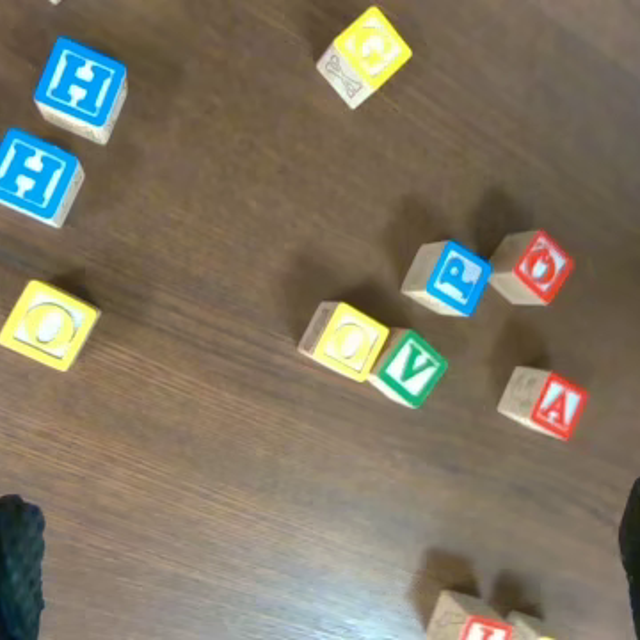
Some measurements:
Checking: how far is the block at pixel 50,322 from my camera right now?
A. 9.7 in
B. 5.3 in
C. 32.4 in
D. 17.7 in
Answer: A. 9.7 in
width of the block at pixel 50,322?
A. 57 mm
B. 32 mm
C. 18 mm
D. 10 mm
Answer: B. 32 mm
